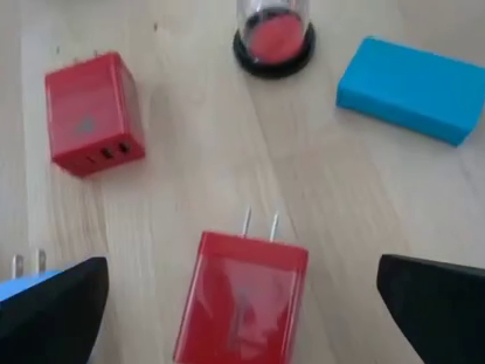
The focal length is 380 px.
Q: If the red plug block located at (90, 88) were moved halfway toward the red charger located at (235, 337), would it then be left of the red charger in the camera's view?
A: Yes.
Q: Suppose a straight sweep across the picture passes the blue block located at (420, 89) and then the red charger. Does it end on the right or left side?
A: Left.
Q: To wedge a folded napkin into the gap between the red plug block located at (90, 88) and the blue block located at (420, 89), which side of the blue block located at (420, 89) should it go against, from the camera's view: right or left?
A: Left.
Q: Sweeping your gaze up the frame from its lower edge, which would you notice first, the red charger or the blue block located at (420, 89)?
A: The red charger.
